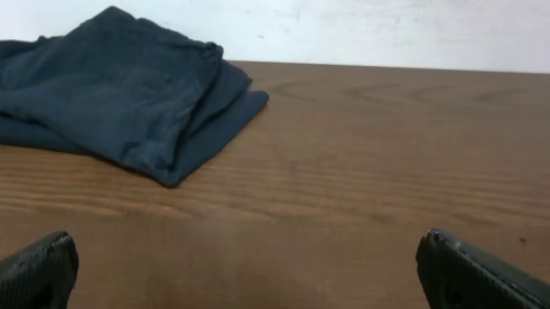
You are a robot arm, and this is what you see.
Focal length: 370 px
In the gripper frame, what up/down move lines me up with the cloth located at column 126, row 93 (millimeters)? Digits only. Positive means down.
70
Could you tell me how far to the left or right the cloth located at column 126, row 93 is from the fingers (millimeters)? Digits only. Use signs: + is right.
-130
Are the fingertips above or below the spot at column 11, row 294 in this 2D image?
above
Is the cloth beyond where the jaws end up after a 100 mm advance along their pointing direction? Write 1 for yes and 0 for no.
1
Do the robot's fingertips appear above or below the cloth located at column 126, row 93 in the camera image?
below
